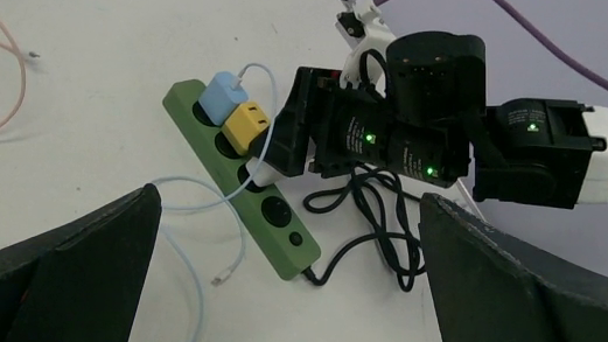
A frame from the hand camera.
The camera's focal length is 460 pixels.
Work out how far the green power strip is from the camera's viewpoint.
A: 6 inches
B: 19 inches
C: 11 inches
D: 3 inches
B

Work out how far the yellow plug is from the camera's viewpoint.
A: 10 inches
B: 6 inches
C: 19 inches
C

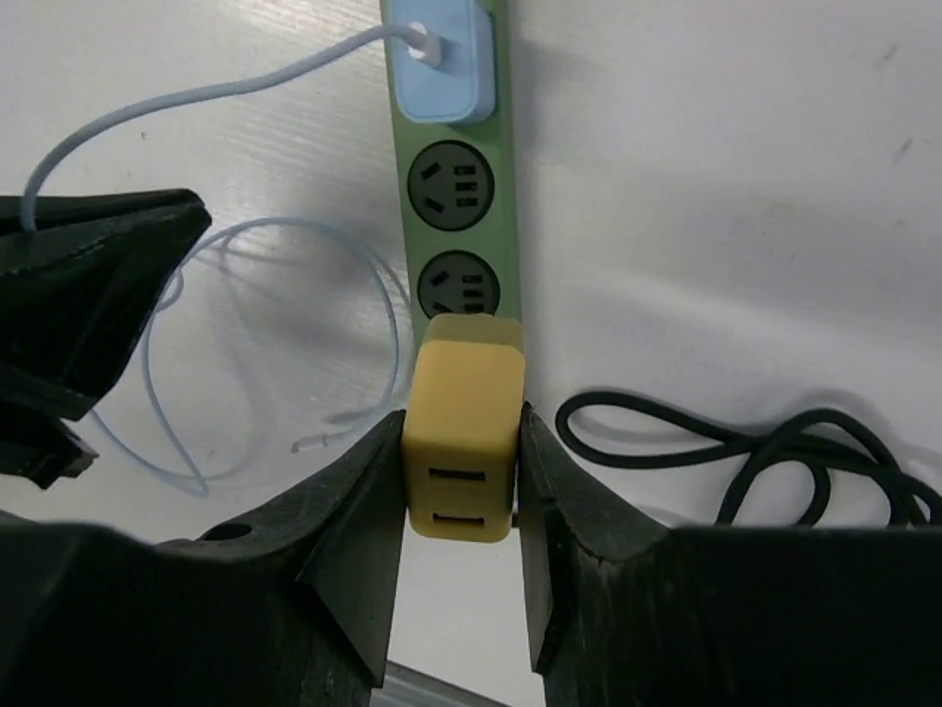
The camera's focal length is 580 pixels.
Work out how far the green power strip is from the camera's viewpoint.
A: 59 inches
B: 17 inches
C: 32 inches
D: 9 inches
D

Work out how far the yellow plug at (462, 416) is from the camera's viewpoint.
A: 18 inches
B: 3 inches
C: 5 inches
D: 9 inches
C

